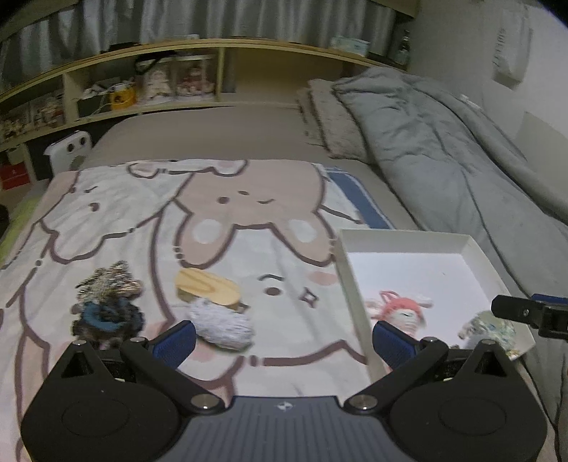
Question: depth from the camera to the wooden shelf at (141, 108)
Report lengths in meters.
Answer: The distance between the lens and the wooden shelf at (141, 108) is 0.944 metres.

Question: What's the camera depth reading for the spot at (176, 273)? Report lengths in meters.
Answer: Seen from the camera, the spot at (176, 273) lies at a depth of 0.361 metres.

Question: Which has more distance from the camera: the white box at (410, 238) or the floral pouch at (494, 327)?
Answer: Between the white box at (410, 238) and the floral pouch at (494, 327), the one that lies farther from the camera is the white box.

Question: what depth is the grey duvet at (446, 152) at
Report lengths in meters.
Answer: From where the picture was taken, the grey duvet at (446, 152) is about 0.647 metres away.

